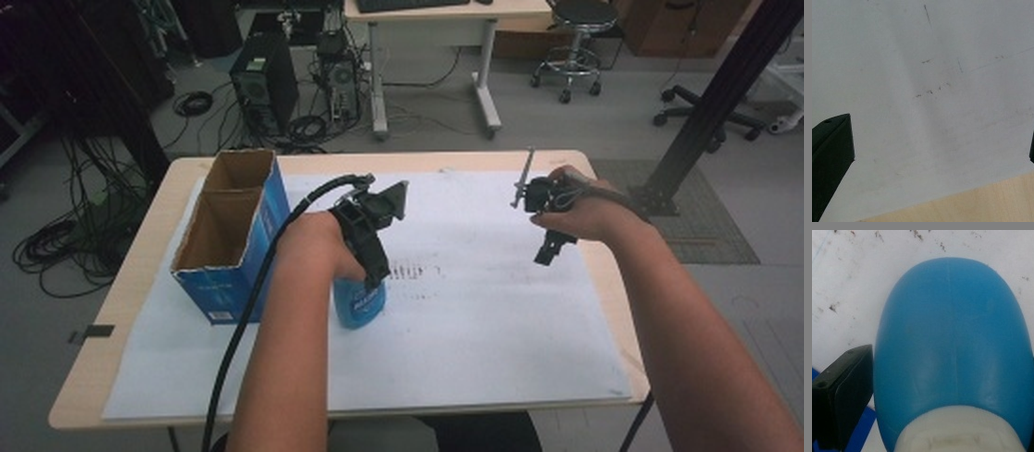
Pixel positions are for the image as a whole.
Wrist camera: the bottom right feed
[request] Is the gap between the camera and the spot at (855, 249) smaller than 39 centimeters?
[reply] yes
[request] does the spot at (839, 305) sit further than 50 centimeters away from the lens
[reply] no
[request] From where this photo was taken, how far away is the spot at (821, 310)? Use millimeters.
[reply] 223 millimeters
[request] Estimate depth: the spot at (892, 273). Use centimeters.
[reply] 20.4 centimeters
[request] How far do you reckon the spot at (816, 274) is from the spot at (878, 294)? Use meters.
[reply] 0.066 meters
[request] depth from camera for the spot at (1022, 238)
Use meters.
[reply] 0.184 meters
